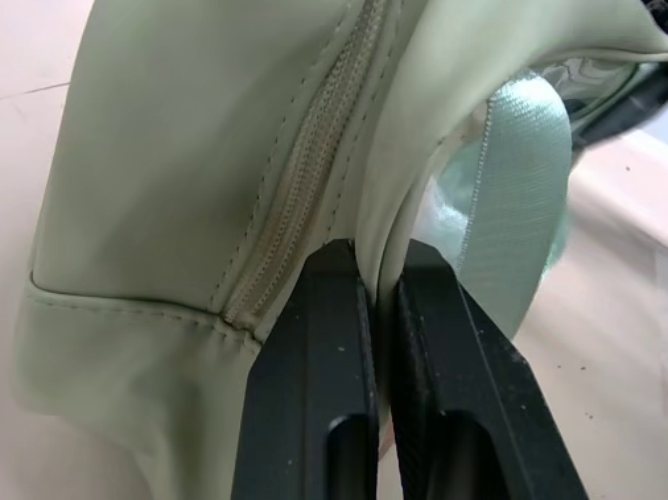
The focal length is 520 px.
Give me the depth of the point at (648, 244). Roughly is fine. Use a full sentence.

As far as I can tell, the point at (648, 244) is 421 millimetres from the camera.

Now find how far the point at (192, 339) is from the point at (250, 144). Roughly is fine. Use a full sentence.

Between the point at (250, 144) and the point at (192, 339), the distance is 46 millimetres.

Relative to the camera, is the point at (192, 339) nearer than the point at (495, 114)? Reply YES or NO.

NO

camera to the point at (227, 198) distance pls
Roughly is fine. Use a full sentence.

The camera is separated from the point at (227, 198) by 104 millimetres.

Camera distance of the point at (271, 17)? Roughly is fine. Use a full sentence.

Looking through the camera, the point at (271, 17) is about 89 millimetres away.

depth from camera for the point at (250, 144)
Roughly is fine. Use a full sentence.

In this image, the depth of the point at (250, 144) is roughly 99 millimetres.

